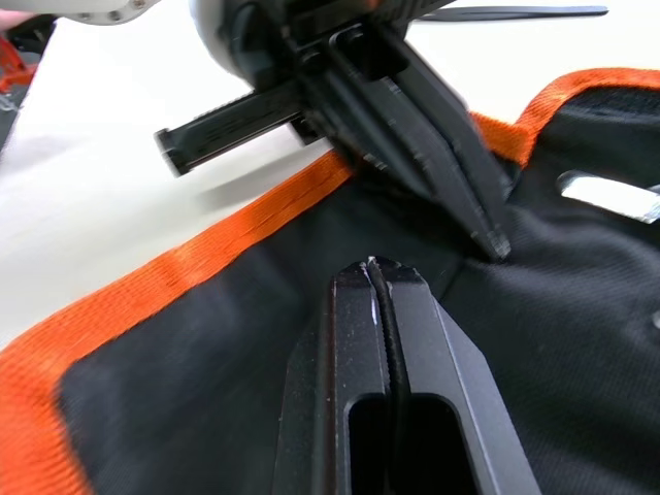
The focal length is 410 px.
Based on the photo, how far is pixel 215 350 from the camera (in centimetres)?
9.5

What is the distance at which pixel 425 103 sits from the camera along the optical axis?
0.341 feet

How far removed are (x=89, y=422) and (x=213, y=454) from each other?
2.9 cm

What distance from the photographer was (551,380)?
79 millimetres

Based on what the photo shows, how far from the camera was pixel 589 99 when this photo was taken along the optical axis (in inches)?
4.92

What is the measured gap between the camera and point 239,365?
3.64 inches

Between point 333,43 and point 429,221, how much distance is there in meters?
0.054

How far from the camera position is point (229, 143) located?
0.394 ft

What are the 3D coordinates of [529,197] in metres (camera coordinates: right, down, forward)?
(0.055, -0.013, 0.111)

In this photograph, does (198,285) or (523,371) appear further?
(198,285)

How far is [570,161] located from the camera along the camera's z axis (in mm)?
117

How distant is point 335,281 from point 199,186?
72 mm

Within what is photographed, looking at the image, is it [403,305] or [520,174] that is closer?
[403,305]

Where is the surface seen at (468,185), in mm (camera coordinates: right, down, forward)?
(33, -15, 97)

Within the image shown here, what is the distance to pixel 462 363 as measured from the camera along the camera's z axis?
2.49 inches

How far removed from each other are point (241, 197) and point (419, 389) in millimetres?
85

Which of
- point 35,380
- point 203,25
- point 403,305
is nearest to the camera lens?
point 403,305

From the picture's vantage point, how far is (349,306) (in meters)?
0.071

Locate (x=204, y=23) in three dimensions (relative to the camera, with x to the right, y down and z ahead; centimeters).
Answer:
(-3.5, -6.3, 11.3)

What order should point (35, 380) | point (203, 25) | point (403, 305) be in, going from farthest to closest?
point (203, 25)
point (35, 380)
point (403, 305)

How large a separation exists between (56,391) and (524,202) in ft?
0.406

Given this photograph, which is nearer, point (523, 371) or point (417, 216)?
point (523, 371)

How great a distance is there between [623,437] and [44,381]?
11.8 centimetres
